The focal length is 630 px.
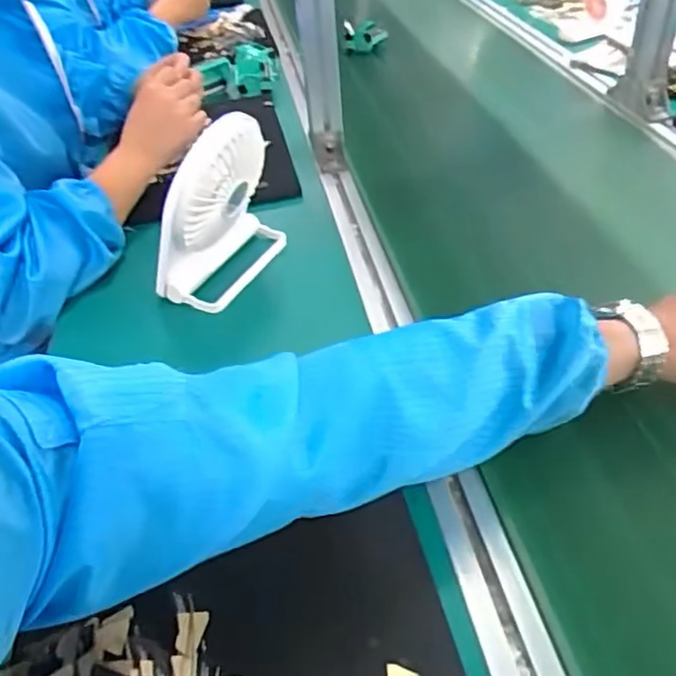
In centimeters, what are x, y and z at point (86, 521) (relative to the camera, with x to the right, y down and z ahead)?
(-11.0, 8.0, 27.4)

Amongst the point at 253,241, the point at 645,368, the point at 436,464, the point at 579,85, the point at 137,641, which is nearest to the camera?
the point at 137,641

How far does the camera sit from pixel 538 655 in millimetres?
364

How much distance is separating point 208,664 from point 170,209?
1.196ft

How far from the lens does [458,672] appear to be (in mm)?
336

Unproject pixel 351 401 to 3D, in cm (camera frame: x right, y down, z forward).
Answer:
(0.8, 3.6, 36.0)

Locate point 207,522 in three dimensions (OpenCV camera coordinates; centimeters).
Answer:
(-6.4, 9.0, 30.8)

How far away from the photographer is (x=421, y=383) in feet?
1.222

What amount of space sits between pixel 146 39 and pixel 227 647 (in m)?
1.083

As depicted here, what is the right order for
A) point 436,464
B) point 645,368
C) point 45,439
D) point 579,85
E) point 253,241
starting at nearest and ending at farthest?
point 45,439, point 436,464, point 645,368, point 253,241, point 579,85

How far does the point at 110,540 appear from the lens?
0.280 meters

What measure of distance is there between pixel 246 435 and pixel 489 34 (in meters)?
1.336

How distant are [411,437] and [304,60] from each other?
1.044 m

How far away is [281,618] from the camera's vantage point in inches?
14.38

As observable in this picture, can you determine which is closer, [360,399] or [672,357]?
[360,399]

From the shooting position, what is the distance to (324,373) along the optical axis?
36.5 cm

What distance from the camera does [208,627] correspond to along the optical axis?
1.197 ft

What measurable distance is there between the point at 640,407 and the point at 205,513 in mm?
355

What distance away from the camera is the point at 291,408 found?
0.346m

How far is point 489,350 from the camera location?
0.390 m

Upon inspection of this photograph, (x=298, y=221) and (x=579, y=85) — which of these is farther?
(x=579, y=85)

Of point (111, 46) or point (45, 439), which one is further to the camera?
point (111, 46)

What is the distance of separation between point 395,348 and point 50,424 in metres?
0.192
